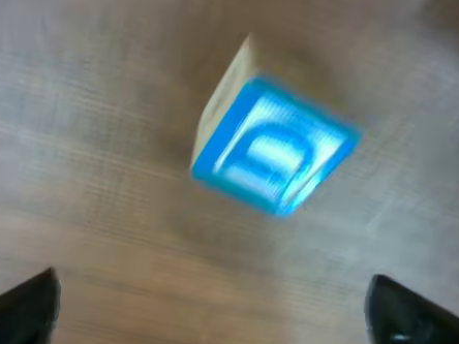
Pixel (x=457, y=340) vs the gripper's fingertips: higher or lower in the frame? lower
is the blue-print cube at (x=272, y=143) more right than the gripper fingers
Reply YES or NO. YES
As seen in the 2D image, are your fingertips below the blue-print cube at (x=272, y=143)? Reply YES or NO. YES
